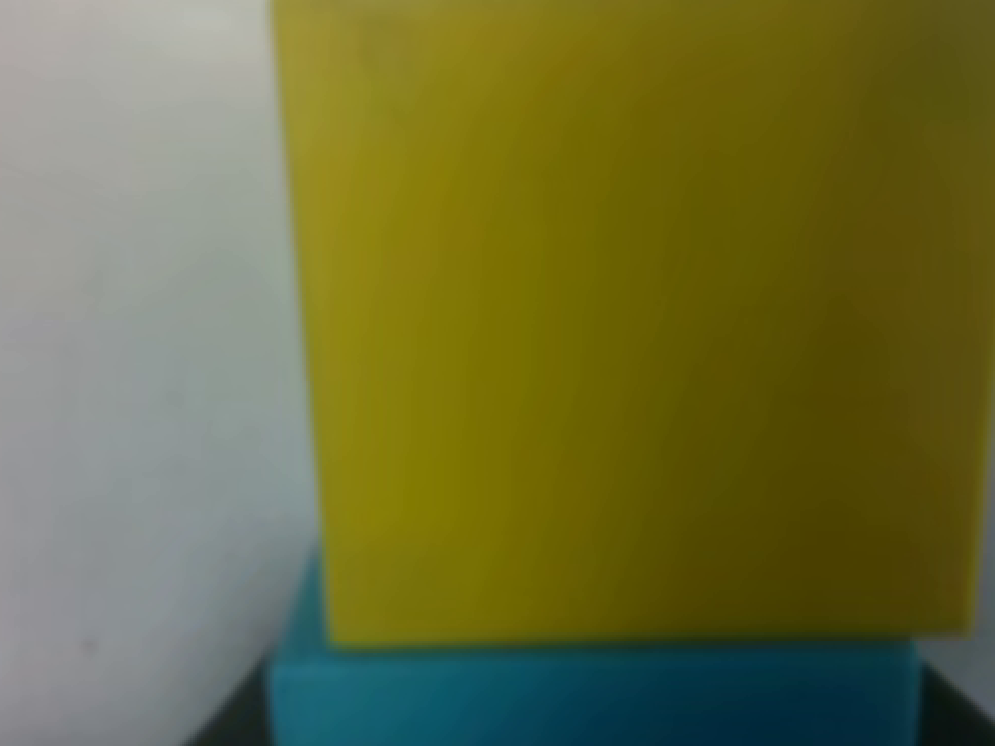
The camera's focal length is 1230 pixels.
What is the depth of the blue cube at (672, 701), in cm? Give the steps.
Actual span ≈ 4.5 cm
Edge pixels: (268, 701), (919, 701)
Span in pixels = 919 − 268 = 651 px
Distance from the camera = focal length × actual span ÷ span in pixels = 1230 × 4.5 ÷ 651 = 8.5 cm
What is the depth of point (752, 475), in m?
0.08
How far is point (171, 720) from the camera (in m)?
0.10
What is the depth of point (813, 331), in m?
0.08
